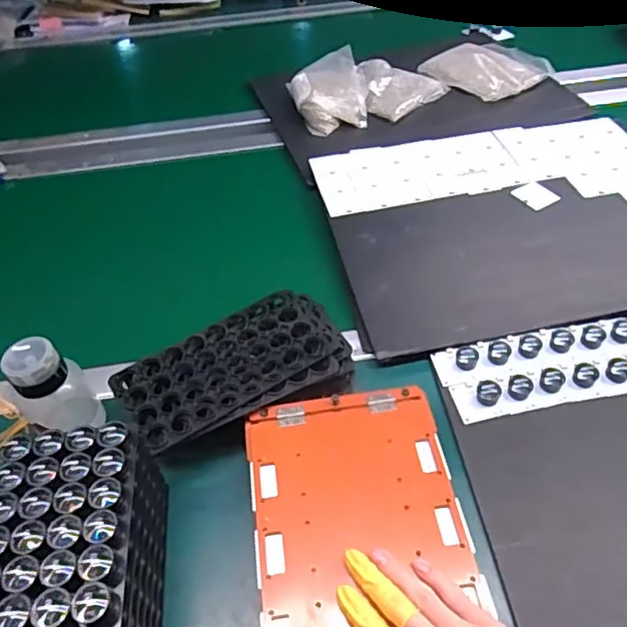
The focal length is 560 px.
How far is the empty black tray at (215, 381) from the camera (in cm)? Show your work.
Edges: (136, 426), (334, 327)
Physical span ≈ 22.1 cm
Span in the image = √((334 − 136)² + (426 − 327)²) = 221 px
Distance from the camera = focal length × physical span / span in the image = 560 × 22.1 / 221 = 56.0 cm
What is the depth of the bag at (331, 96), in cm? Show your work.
Edges: (333, 51), (364, 128)
Physical span ≈ 13.7 cm
Span in the image = √((364 − 333)² + (128 − 51)²) = 83 px
Distance from the camera = focal length × physical span / span in the image = 560 × 13.7 / 83 = 92.4 cm
